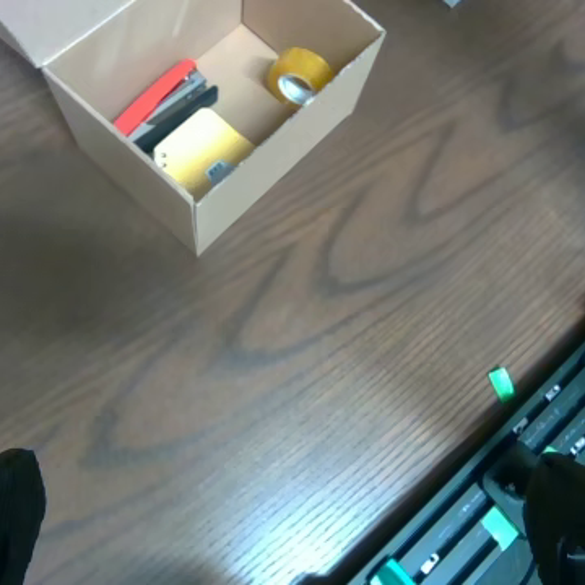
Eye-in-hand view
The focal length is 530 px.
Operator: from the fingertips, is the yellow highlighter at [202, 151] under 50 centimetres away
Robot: Yes
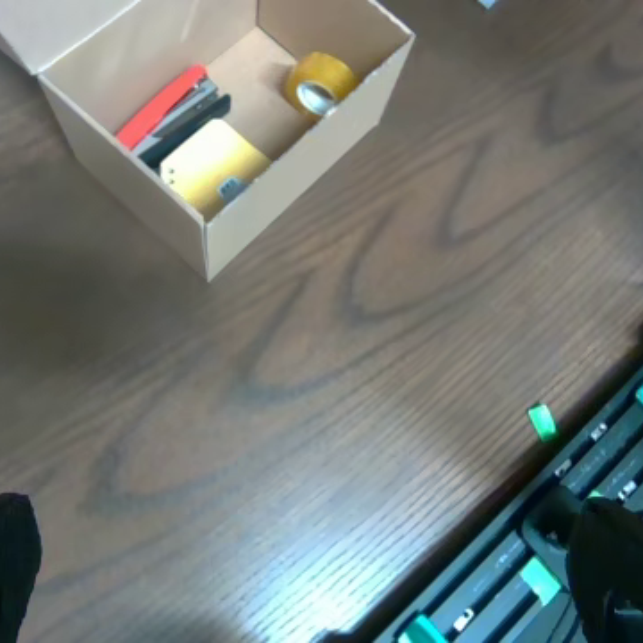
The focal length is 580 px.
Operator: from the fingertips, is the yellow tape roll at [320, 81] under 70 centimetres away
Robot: Yes
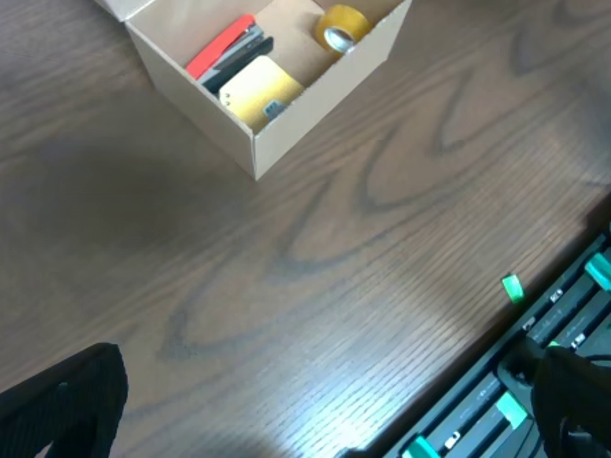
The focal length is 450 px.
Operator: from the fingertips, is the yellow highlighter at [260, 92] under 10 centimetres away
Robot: No
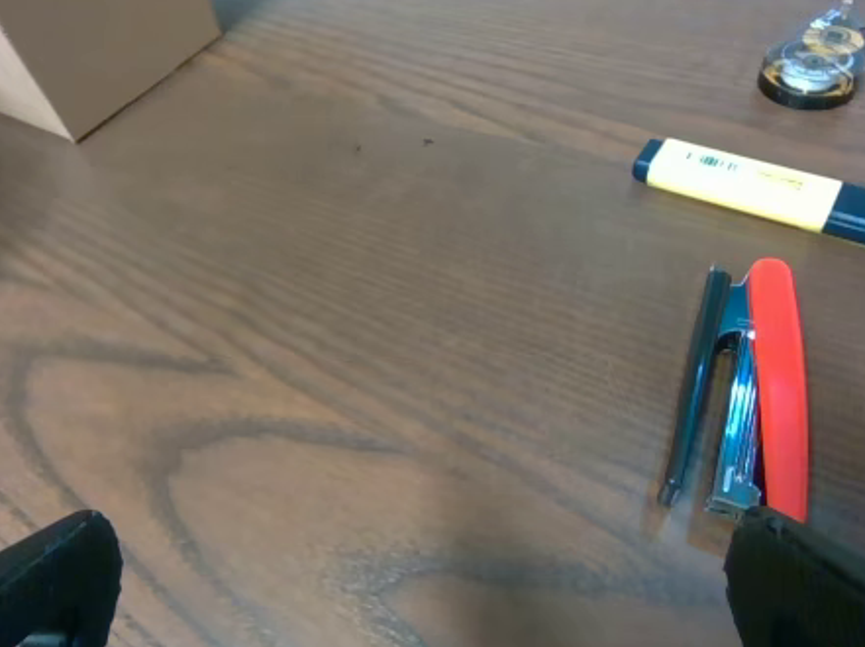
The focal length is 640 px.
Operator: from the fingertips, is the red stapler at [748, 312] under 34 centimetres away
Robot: Yes
